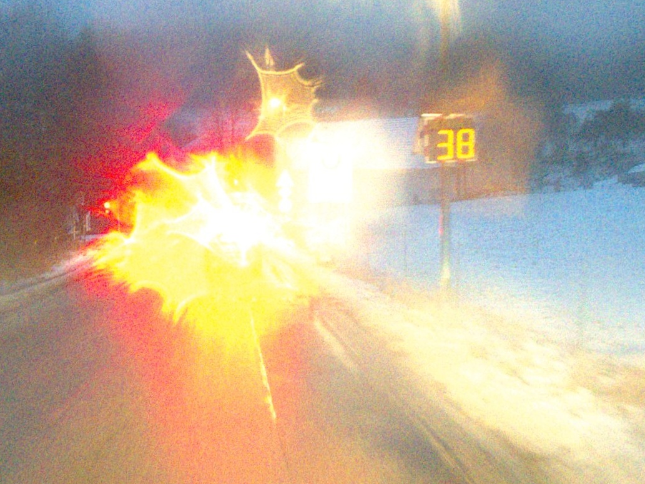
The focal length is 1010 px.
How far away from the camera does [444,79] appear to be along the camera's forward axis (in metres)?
12.5

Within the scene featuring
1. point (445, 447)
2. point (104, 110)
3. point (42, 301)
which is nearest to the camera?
point (445, 447)

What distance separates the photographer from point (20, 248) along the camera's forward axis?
3437 centimetres

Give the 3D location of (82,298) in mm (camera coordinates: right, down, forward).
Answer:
(-4924, 1100, 20381)

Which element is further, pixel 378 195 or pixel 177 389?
pixel 378 195

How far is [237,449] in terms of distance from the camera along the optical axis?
706cm

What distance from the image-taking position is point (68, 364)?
10776mm

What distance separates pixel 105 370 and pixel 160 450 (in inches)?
144

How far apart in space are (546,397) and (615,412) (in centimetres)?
66

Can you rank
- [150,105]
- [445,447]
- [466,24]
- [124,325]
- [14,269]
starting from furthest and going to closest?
[150,105], [14,269], [124,325], [466,24], [445,447]

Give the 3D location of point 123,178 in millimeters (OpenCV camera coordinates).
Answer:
(-9687, -2951, 48586)

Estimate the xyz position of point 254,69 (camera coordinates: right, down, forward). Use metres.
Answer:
(-1.94, -4.68, 28.44)

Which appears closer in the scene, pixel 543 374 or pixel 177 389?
pixel 177 389

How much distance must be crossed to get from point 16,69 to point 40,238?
36.8 feet

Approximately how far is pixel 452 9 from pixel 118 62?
6849 centimetres

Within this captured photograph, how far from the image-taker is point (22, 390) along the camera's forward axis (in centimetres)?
911

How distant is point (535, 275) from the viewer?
24.7 m

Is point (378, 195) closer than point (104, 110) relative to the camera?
Yes

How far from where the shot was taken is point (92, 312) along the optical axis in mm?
16515

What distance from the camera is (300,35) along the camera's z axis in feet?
92.7

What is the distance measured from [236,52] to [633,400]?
2155cm

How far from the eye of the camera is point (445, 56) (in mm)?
12505

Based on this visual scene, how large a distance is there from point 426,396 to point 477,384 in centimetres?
55
